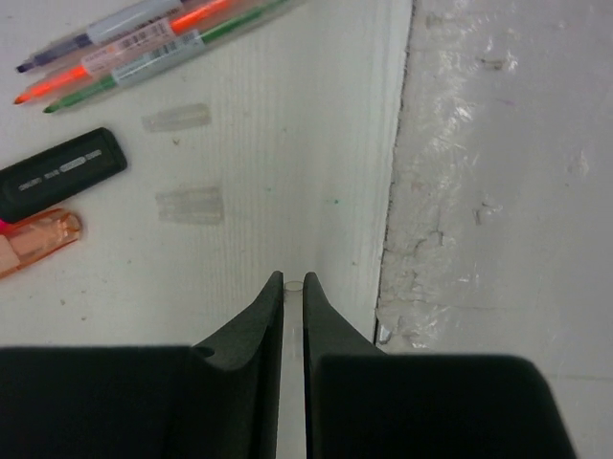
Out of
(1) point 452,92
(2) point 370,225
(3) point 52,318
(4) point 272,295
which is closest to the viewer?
(4) point 272,295

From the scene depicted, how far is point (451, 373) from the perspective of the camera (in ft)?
0.13

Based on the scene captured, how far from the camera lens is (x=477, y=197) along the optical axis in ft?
0.62

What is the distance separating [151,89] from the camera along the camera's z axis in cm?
19.0

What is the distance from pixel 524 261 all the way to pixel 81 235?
0.24 meters

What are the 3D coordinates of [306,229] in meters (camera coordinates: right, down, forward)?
(-0.003, -0.001, 0.203)

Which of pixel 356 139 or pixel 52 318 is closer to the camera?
pixel 356 139

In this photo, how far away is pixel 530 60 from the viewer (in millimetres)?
172

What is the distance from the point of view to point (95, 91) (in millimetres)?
189

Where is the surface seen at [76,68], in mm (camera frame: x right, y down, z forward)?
(-119, -82, 185)

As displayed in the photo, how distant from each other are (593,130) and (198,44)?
0.20 metres

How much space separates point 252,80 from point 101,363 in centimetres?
17.1

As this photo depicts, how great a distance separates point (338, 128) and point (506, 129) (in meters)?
0.08

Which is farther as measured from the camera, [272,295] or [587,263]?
[587,263]

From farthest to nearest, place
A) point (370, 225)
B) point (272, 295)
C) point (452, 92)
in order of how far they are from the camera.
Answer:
point (370, 225)
point (452, 92)
point (272, 295)

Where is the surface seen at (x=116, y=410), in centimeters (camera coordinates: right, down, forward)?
(-2.0, 1.8, 3.8)

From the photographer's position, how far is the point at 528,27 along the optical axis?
0.17 metres

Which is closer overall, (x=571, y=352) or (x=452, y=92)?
(x=452, y=92)

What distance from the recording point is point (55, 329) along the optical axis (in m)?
0.23

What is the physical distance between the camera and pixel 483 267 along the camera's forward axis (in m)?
0.20

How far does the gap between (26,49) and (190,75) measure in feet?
0.28

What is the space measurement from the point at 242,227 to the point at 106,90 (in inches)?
3.89

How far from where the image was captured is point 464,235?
194 mm
